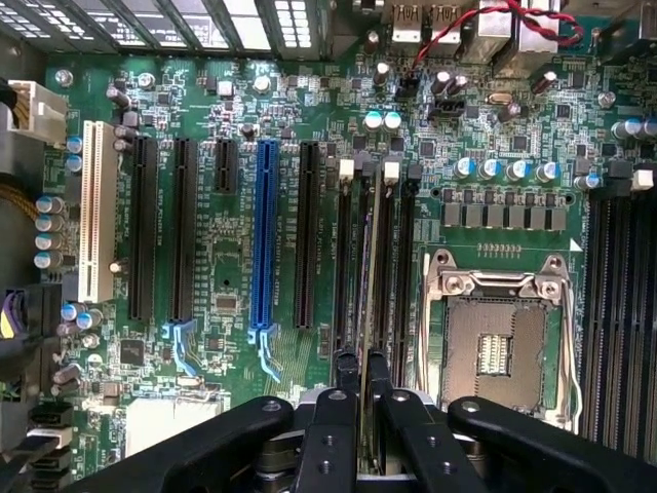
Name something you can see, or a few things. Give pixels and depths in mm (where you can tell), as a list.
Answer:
- ram (372, 267)
- open processor socket (498, 344): 202 mm
- motherboard (227, 267): 205 mm

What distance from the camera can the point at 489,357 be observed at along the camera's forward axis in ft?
0.66

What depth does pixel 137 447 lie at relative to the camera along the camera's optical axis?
0.20 metres

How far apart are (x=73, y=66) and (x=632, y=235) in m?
0.29

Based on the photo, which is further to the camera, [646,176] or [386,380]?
[646,176]

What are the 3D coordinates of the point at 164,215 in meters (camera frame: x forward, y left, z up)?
(0.205, 0.083, 0.018)

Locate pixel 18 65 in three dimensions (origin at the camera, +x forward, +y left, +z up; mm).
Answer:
(195, 151, 91)

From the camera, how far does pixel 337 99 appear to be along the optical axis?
0.20m

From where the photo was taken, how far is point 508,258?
0.20m

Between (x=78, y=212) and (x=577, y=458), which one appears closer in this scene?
(x=577, y=458)

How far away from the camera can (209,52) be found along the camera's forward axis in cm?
19.8

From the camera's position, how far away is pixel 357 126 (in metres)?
0.20

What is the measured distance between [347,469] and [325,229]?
0.452 feet

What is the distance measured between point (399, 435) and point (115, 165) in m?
0.18

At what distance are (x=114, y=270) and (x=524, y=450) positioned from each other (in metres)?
0.18

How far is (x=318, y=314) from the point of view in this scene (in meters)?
0.20

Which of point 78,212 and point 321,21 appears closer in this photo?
point 321,21

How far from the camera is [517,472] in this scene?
92mm
